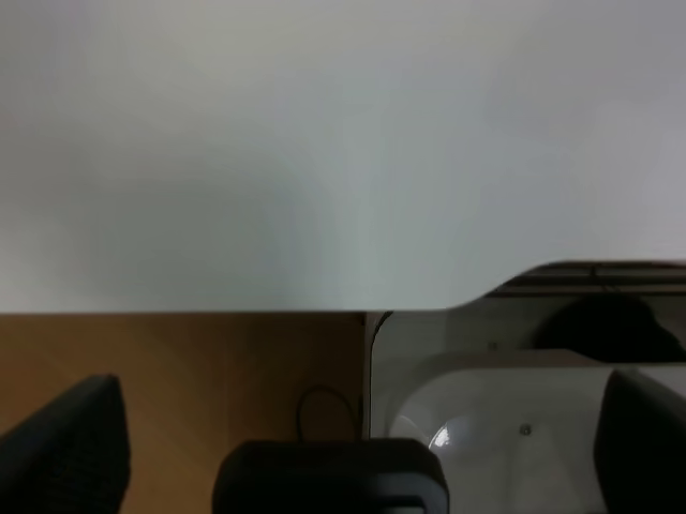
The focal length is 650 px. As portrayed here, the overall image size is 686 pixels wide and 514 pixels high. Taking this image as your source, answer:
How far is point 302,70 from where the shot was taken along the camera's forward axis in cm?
27.3

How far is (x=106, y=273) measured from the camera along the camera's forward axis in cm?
28.6

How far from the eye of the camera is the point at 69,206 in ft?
0.91

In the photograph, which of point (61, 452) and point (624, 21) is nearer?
point (61, 452)

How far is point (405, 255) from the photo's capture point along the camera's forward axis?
29.5 centimetres

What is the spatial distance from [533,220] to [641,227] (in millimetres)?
52

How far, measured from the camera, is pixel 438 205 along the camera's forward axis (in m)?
0.29

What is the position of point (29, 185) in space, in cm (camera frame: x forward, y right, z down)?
(27.6, -13.4, -3.2)

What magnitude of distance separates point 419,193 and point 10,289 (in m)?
0.18

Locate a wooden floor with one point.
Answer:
(182, 376)

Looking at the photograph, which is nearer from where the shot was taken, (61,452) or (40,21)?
(61,452)

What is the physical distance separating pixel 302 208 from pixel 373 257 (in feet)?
0.13

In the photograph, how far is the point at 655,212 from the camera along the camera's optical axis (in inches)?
11.88

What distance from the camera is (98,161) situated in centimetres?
27.5

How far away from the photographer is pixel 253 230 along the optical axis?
28.6 centimetres

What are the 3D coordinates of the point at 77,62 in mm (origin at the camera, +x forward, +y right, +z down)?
(266, -110, -81)

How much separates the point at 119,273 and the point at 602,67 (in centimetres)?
22.8
